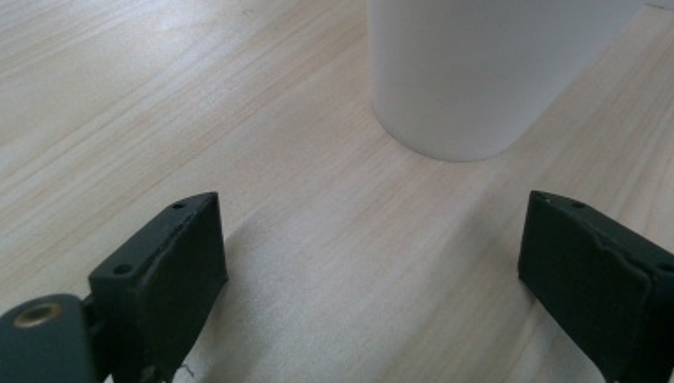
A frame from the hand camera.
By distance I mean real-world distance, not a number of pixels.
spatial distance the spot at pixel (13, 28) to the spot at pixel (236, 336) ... 16.8 centimeters.
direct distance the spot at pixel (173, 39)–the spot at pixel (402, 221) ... 12.2 centimeters.
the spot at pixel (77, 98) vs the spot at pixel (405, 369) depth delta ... 3.8 centimeters.
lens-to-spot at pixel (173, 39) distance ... 15.9 centimeters.
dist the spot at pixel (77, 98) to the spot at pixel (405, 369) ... 14.9 centimeters.
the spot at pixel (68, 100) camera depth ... 14.2 centimeters.
